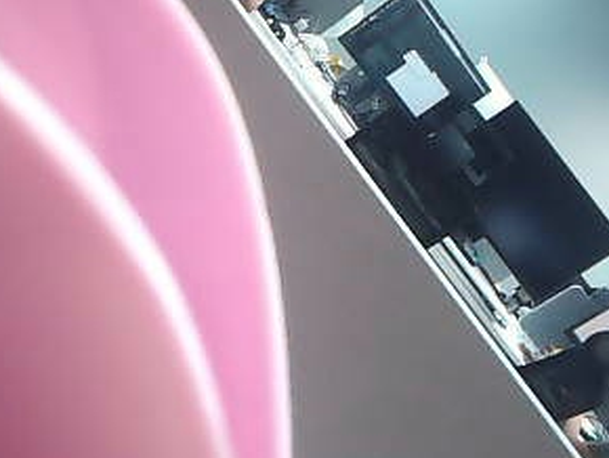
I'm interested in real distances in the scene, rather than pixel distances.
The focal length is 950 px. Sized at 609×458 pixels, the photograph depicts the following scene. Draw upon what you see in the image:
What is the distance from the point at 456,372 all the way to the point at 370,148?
2.498 meters

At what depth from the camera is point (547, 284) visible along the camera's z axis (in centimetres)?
333.9

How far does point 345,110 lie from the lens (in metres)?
3.284

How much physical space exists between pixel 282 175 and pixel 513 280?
9.556ft

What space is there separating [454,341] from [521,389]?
0.053 m

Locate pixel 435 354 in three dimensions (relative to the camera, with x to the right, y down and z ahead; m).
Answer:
(0.083, 0.080, 0.631)

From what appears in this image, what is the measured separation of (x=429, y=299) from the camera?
24.26 inches

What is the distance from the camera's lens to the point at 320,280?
61.9 centimetres

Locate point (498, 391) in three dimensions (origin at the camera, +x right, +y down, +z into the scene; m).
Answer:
(0.123, 0.103, 0.635)

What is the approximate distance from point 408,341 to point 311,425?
0.094 m

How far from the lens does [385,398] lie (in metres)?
0.649

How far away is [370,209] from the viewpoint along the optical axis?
1.956 feet

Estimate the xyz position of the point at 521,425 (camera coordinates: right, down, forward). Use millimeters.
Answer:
(139, 126, 643)

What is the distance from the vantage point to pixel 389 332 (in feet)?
2.063

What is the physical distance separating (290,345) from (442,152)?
2543 millimetres

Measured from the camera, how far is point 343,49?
340.6cm

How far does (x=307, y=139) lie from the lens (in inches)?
22.94
